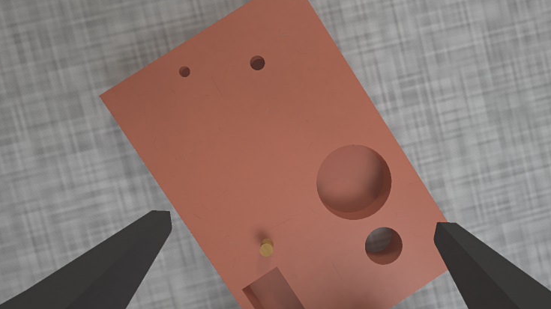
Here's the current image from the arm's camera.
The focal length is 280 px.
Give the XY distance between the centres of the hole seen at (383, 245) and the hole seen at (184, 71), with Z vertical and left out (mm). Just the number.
153

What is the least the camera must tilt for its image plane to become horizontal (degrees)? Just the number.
6

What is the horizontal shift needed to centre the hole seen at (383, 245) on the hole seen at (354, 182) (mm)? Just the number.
42

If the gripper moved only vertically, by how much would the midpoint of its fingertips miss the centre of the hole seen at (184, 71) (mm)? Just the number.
93

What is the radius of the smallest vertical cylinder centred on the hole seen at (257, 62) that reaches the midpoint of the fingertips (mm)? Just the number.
77

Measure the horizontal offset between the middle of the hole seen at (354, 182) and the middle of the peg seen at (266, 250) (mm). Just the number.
62

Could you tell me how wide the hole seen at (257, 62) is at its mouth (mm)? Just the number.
8

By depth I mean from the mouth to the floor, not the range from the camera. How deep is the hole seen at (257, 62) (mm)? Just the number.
8

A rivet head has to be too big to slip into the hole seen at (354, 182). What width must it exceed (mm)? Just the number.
44

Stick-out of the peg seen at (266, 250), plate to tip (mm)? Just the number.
7

